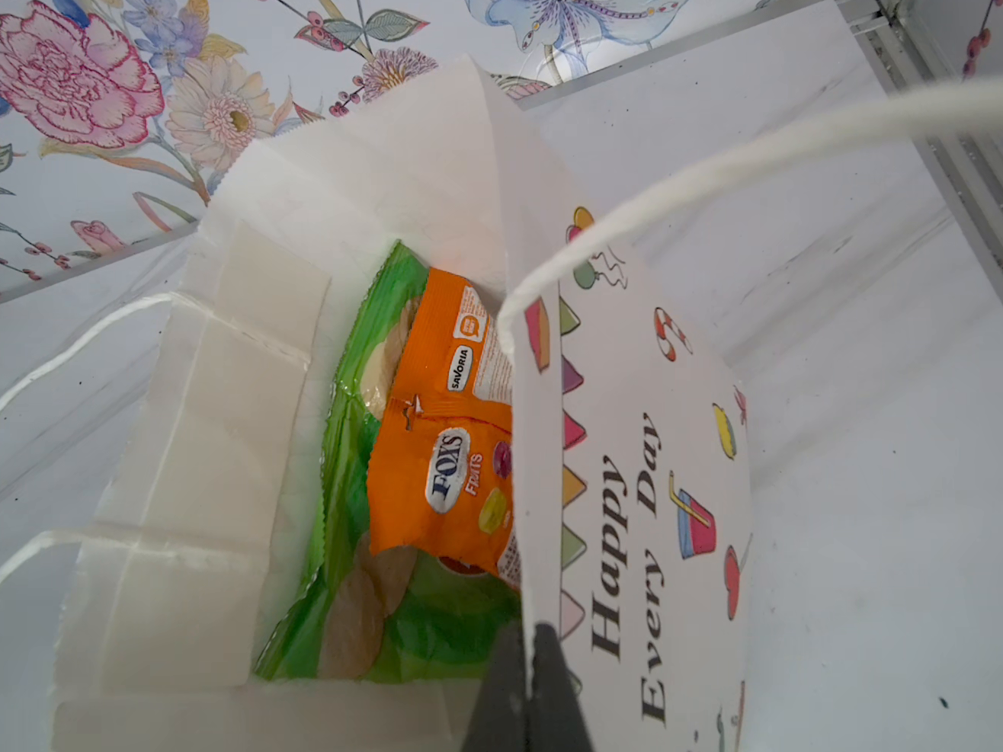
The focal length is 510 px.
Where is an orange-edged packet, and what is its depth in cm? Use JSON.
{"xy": [441, 508], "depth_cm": 19.8}
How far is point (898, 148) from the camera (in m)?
0.38
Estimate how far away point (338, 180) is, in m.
0.20
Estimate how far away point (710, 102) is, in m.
0.45
